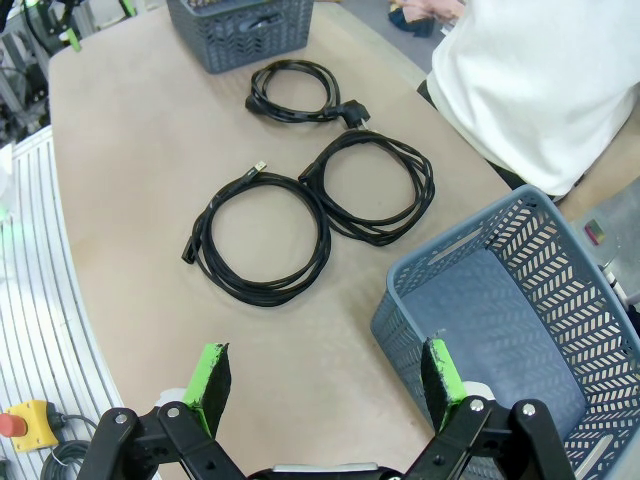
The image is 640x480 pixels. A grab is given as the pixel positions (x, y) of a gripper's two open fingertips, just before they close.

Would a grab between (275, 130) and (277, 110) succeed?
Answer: Yes

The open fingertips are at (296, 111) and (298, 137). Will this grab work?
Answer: Yes

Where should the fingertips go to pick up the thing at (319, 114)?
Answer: [[322, 92], [350, 94]]

